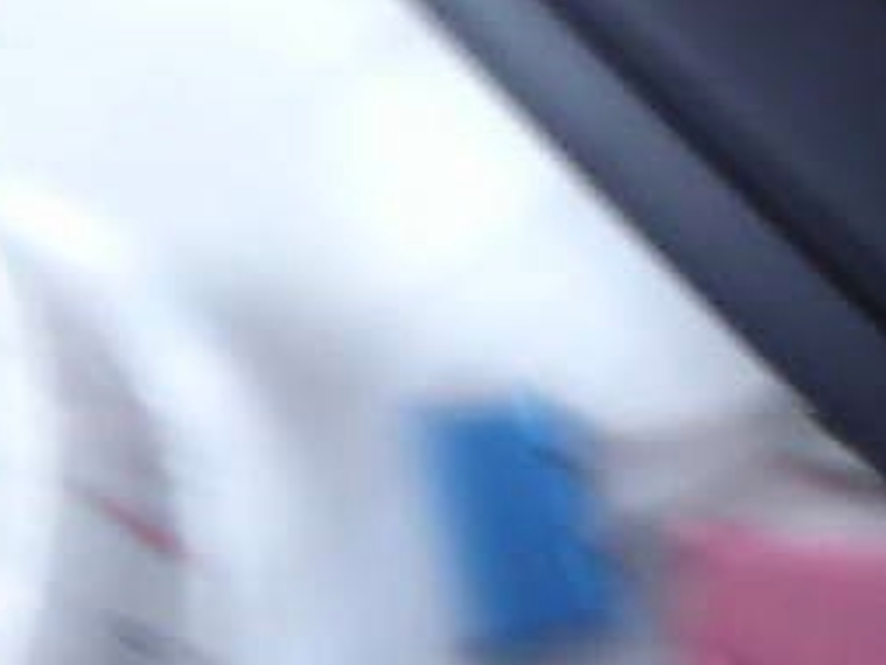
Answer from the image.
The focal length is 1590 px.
**Question:** Viewed in portrait after an anticlockwise quarter-turn, does the pink clip @ (x=824, y=614) lie toward the top or bottom?
**Answer:** Top.

**Question:** Suppose the pink clip @ (x=824, y=614) is moved to where the blue clip @ (x=523, y=530) now sits. Which way does it go in the image, right or left?
**Answer:** Left.

